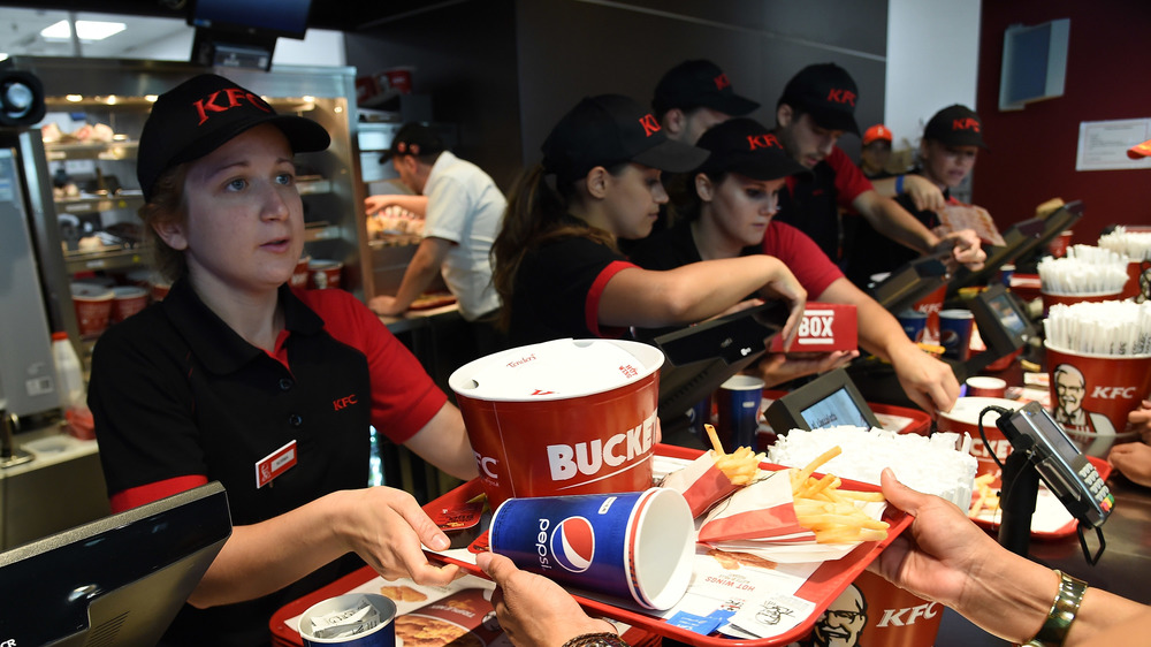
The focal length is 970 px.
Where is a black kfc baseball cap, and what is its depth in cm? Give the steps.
Pixel: (210, 124)
Opposite edges: (140, 136), (322, 127)
Size in pixels = √((322 − 140)² + (136 − 127)²) = 182 px
True size ≈ 22.1 cm
Distance = focal length × true size / size in pixels = 970 × 22.1 / 182 = 117.8 cm
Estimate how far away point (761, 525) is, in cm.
86.0
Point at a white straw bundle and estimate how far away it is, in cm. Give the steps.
Pixel: (887, 451)
Opposite edges: (772, 444), (975, 470)
Size in pixels = √((975 − 772)² + (470 − 444)²) = 205 px
True size ≈ 23.2 cm
Distance = focal length × true size / size in pixels = 970 × 23.2 / 205 = 109.8 cm
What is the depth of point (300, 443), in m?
1.275
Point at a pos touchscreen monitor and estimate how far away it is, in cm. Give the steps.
Pixel: (711, 357)
Opposite edges: (658, 406), (783, 302)
Size in pixels = √((783 − 658)² + (406 − 302)²) = 163 px
True size ≈ 21.5 cm
Distance = focal length × true size / size in pixels = 970 × 21.5 / 163 = 127.9 cm
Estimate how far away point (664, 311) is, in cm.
155.4
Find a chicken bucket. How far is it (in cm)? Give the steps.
Pixel: (561, 417)
Opposite edges: (464, 424), (655, 410)
Size in pixels = √((655 − 464)² + (424 − 410)²) = 192 px
True size ≈ 17.6 cm
Distance = focal length × true size / size in pixels = 970 × 17.6 / 192 = 88.9 cm
